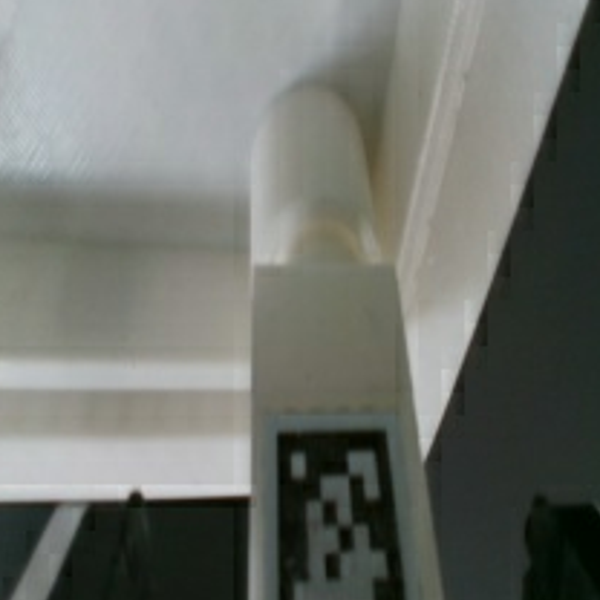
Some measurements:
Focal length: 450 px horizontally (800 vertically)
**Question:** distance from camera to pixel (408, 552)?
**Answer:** 0.070 m

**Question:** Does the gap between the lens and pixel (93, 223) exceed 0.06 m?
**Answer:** yes

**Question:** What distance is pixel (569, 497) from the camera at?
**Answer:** 0.229 m

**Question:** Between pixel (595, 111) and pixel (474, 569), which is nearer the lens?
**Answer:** pixel (595, 111)

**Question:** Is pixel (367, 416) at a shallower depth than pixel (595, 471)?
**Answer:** yes

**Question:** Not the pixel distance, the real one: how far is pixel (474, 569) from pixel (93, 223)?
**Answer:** 0.223 m

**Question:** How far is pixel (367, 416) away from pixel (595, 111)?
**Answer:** 0.100 m

